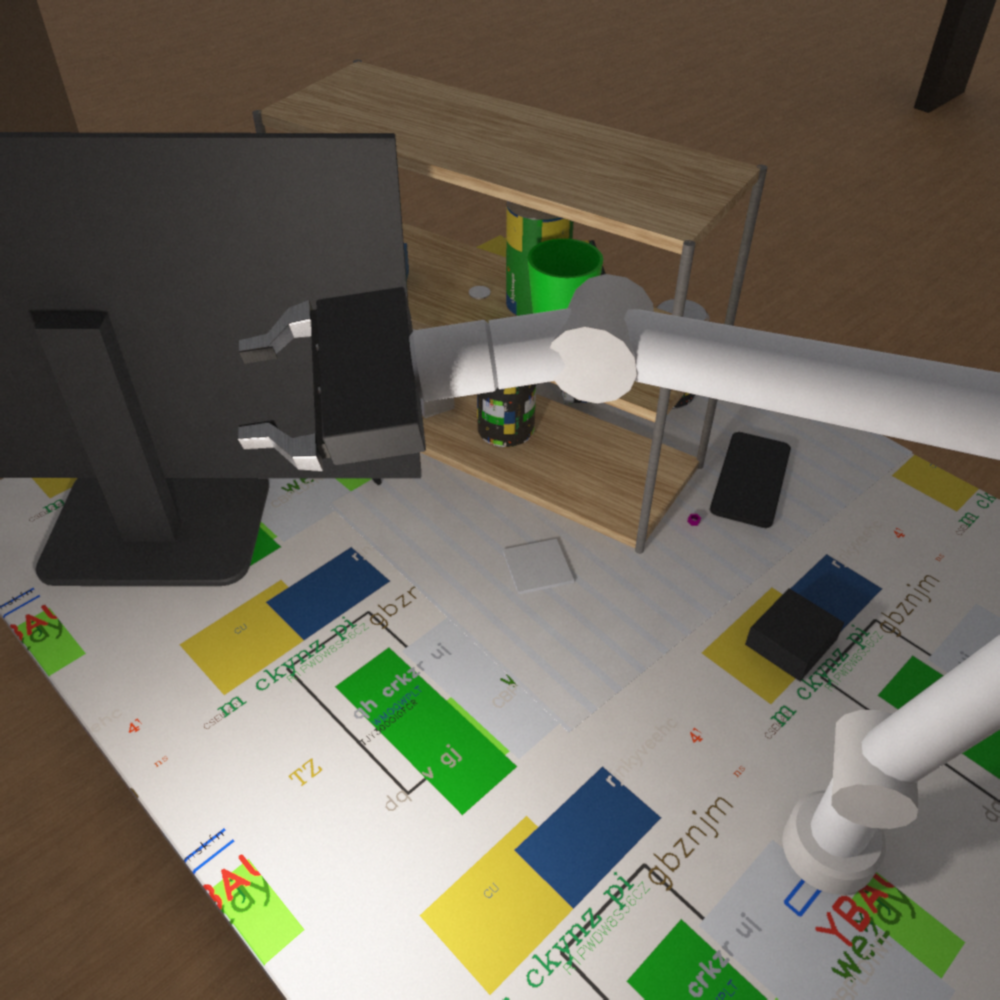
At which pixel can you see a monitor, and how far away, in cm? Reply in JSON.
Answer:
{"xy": [163, 325], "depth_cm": 83.2}

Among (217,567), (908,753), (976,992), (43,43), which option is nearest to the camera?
(908,753)

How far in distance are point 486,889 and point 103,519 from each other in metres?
0.576

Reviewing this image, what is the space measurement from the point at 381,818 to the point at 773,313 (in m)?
2.014

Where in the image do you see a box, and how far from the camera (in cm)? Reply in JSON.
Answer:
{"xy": [794, 634], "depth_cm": 88.8}

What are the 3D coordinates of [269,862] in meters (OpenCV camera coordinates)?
(-0.187, 0.294, 0.761)

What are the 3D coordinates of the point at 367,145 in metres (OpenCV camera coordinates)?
(-0.101, -0.270, 0.716)

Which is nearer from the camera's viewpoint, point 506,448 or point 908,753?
point 908,753

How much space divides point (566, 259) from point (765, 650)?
1.385ft

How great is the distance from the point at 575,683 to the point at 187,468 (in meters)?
0.446

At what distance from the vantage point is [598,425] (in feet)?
3.695

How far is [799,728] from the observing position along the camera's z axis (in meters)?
0.849

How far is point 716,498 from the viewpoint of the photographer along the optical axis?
1.044 metres

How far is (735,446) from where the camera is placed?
1.105m

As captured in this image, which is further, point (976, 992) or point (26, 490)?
point (26, 490)

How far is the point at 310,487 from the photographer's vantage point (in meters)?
1.067

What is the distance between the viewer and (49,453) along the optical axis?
3.085 feet

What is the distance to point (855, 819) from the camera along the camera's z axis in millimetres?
671

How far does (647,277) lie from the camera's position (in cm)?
258.6
